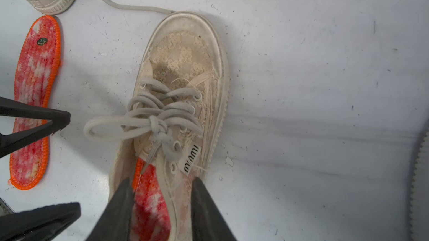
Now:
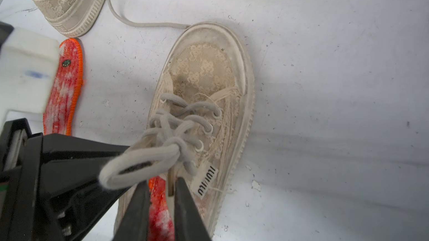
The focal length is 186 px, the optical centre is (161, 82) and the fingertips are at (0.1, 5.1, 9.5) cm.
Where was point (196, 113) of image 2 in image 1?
[178, 98]
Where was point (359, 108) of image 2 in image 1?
[317, 94]
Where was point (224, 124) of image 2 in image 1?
[204, 106]
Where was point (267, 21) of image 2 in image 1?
[246, 13]
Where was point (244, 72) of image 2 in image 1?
[220, 56]
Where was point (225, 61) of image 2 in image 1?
[202, 47]
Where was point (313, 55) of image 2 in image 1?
[283, 46]
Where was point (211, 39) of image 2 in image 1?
[188, 27]
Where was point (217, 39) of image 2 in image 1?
[194, 26]
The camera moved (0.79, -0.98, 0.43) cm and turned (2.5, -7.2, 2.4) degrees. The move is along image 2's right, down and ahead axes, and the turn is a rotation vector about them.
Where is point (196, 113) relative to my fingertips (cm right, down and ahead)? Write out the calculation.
Match in image 1: (178, 98)
Lens distortion: small, but non-square pixels can throw off triangulation
Estimated depth ≈ 17.2 cm
Right of the camera ≈ 3.3 cm
Down from the camera ≈ 2.6 cm
Offset = (right, down, depth) - fingertips = (3.3, 2.6, 17.2) - (0.1, 5.1, 9.5) = (3.2, -2.5, 7.7) cm
If I closed now, would that point be between the fingertips? no
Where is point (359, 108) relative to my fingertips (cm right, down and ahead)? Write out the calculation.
Match in image 1: (317, 94)
Lens distortion: small
Without the rotation = (317, 94) rotated by (-2.5, 7.2, -2.4) degrees = (363, 96)
Disparity in y = 96 - 108 = -12 px
Pixels from centre = 96 - 82 = 14 px
Depth = (focal length · move down - pixels from centre · move ahead) / disparity = (186 · (-0.98) - 14 · 0.43) / (-12) = (-182.28 - 6.02) / (-12) = -188.3 / (-12) = 15.7 cm
Right of the camera ≈ 16.8 cm
Down from the camera ≈ 2.0 cm
Offset = (right, down, depth) - fingertips = (16.8, 2.0, 15.7) - (0.1, 5.1, 9.5) = (16.7, -3.1, 6.2) cm
If I closed now, would that point be between the fingertips? no
